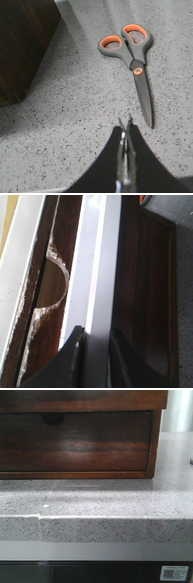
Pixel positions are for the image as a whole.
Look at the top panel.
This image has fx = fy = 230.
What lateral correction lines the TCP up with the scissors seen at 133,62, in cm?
Right: 1.2 centimeters.
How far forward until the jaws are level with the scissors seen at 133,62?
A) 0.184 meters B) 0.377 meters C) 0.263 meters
A
